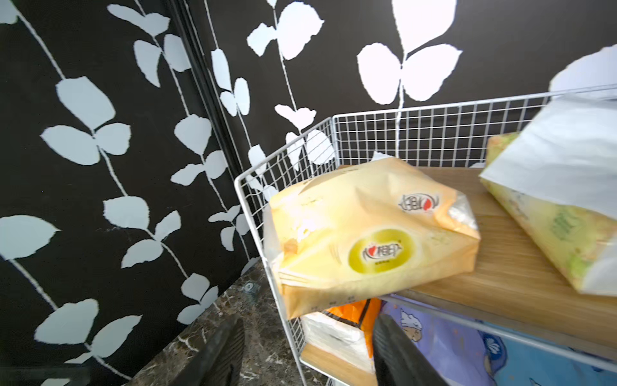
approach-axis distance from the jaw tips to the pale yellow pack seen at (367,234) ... 3.5 cm
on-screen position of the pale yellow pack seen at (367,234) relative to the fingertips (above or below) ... above
